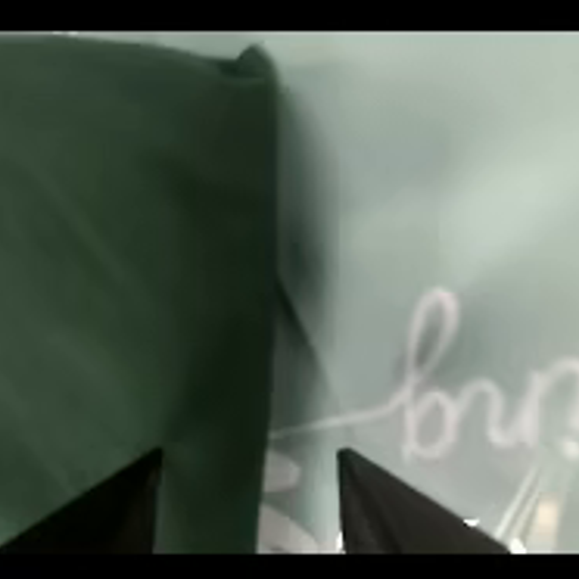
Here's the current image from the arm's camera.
shallower of pixel (225, 172) and pixel (471, 126): pixel (471, 126)
pixel (462, 371) or pixel (300, 359) in front: pixel (462, 371)
distant one of pixel (564, 275), pixel (353, 247): pixel (353, 247)
